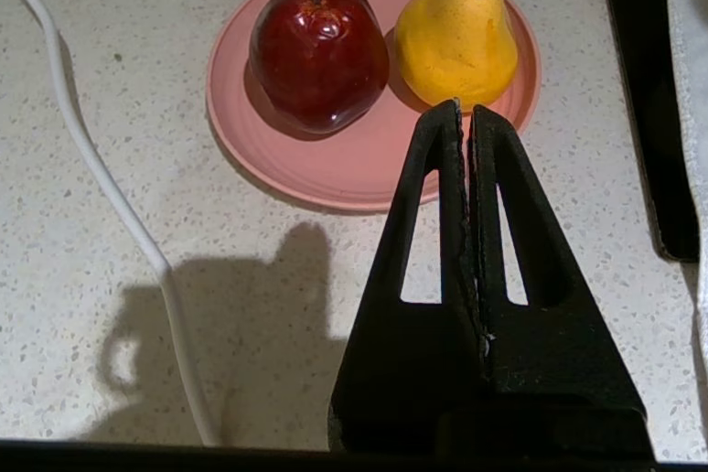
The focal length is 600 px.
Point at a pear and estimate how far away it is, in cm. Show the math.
Pixel: (453, 32)
Endpoints: (395, 48), (511, 33)
Size in pixels = √((511 − 395)² + (48 − 33)²) = 117 px
Physical size ≈ 6.6 cm
Depth = focal length × physical size / size in pixels = 600 × 6.6 / 117 = 33.8 cm
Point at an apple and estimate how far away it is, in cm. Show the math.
Pixel: (318, 59)
Endpoints: (262, 87), (374, 14)
Size in pixels = √((374 − 262)² + (87 − 14)²) = 134 px
Physical size ≈ 7.1 cm
Depth = focal length × physical size / size in pixels = 600 × 7.1 / 134 = 31.8 cm
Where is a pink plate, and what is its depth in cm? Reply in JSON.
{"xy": [335, 172], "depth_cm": 35.0}
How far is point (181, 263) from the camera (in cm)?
32.6
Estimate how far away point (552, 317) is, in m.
0.09
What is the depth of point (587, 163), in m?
0.36
